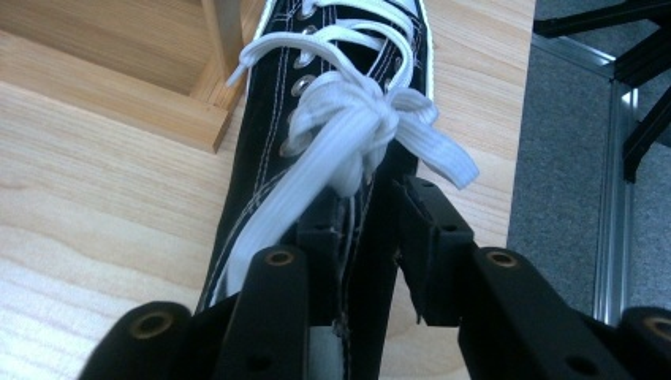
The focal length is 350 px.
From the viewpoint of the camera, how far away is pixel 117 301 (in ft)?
0.470

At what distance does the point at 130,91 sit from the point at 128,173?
39 millimetres

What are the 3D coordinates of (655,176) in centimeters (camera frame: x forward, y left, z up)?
(100.9, -94.8, 3.8)

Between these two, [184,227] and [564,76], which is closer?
[184,227]

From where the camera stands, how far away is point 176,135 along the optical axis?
0.161 meters

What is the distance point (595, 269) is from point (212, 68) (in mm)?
1069

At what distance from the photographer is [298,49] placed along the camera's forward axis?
0.130m

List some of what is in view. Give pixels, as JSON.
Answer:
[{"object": "black sneaker", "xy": [333, 143]}]

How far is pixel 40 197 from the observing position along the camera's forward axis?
0.490ft

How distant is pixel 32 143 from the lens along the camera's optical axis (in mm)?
155

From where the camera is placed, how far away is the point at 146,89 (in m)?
0.161

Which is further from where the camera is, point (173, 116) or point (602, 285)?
point (602, 285)

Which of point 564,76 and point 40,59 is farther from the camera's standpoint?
point 564,76

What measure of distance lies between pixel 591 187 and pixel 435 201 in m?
1.115

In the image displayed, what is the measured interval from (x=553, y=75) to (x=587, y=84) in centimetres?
12.2

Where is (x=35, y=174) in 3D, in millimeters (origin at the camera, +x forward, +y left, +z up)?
(152, 133, 6)

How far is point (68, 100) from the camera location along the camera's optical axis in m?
0.162

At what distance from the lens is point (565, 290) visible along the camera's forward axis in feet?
2.830
